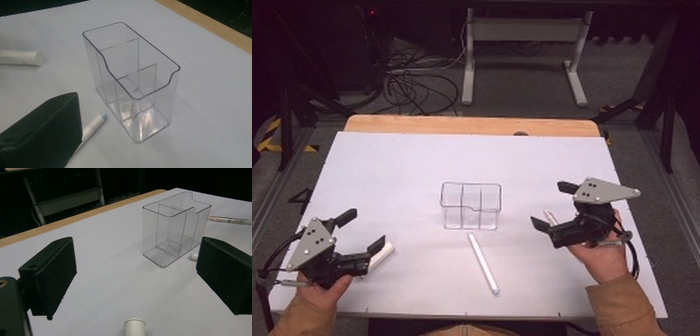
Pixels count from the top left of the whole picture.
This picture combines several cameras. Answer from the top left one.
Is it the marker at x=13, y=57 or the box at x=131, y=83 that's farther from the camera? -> the marker
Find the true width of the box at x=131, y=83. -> 161 mm
